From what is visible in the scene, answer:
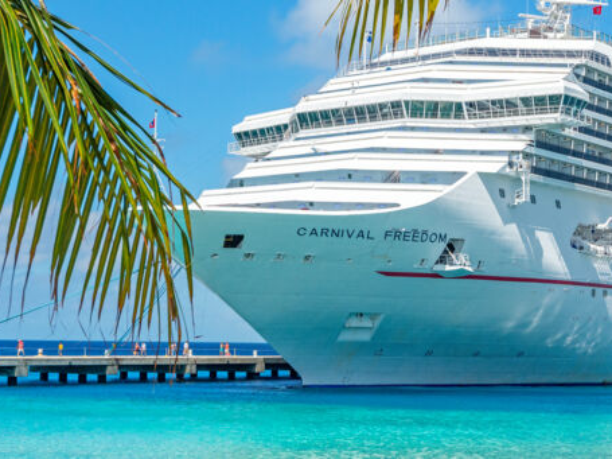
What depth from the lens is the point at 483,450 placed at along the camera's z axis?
28694mm

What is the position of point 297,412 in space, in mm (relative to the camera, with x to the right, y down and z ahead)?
(-242, 5439, 37319)

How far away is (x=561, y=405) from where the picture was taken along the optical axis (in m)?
38.4

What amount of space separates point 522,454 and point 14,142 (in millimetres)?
26959

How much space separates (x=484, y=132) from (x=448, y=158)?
148 inches

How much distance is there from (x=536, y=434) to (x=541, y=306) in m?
8.10

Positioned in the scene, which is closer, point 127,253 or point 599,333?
point 127,253

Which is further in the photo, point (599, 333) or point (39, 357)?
point (39, 357)

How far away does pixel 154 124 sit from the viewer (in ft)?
105

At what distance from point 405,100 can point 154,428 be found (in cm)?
1448

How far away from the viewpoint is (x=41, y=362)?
175ft

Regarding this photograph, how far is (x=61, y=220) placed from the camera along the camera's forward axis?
2.22 m

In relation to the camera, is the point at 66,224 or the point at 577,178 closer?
the point at 66,224

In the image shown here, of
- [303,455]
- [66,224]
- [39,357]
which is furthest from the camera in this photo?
[39,357]

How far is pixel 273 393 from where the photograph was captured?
158 ft

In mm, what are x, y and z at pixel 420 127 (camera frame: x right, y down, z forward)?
(3731, -3339, 41112)

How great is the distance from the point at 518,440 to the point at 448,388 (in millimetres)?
11049

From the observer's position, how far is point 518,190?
38779 mm

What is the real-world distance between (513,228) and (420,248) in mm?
3554

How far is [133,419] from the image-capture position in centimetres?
3691

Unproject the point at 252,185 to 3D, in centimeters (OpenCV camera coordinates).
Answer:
(-174, -144, 4056)

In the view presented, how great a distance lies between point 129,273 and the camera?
2.28 m

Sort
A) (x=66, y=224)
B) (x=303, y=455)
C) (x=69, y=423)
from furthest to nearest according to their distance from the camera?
(x=69, y=423) > (x=303, y=455) > (x=66, y=224)
